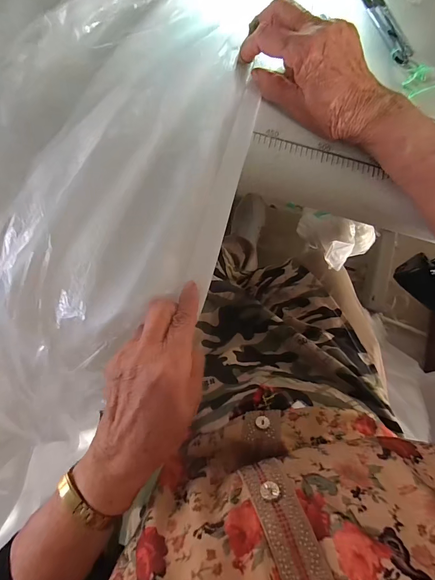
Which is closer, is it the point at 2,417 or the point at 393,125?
the point at 393,125

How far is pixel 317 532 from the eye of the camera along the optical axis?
0.654 feet

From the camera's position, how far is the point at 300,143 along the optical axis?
0.289m

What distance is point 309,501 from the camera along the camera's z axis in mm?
213

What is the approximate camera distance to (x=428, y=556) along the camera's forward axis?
178 millimetres

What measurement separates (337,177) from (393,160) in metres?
0.047

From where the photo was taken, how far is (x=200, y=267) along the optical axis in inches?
10.87

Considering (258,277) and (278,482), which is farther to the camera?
(258,277)

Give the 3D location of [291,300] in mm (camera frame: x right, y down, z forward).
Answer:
(119, 17, 518)

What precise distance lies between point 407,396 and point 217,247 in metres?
0.682

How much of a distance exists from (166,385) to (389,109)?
0.900ft

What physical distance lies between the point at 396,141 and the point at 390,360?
64.3 cm

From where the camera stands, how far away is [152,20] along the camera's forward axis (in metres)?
0.265

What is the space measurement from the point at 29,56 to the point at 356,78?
263mm

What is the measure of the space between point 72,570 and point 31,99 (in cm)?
34.9

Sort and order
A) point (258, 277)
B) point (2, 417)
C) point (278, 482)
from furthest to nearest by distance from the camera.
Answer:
point (258, 277)
point (2, 417)
point (278, 482)

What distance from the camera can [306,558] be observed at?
7.39 inches

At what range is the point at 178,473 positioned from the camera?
25.8cm

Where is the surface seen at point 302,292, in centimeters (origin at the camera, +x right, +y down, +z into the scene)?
(13.8, 0.3, 51.7)

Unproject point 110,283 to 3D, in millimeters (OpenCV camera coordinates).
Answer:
(-84, -5, 253)

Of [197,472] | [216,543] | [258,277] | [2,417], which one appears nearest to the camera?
[216,543]

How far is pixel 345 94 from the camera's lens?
0.830 ft

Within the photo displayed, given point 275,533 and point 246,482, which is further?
point 246,482
